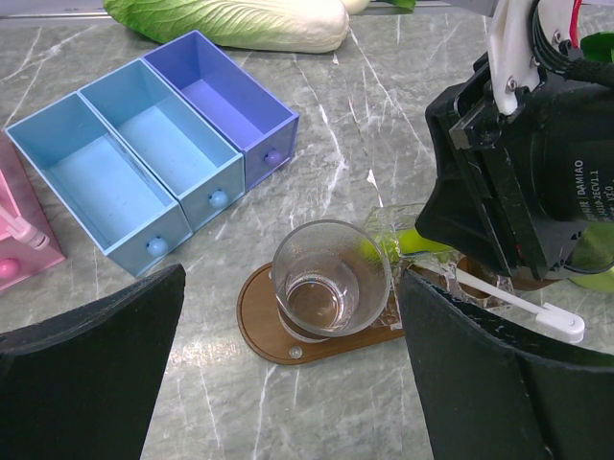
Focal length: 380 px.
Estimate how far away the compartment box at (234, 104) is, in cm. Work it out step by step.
Physical span ≈ 18.4 cm
Edge pixels: (181, 37), (281, 163)
Span in pixels = √((281 − 181)² + (163 − 37)²) = 161 px
Depth = focal length × physical span / span in pixels = 380 × 18.4 / 161 = 43.4 cm
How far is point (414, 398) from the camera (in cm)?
36.1
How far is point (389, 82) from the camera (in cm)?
52.4
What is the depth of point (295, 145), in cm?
46.3
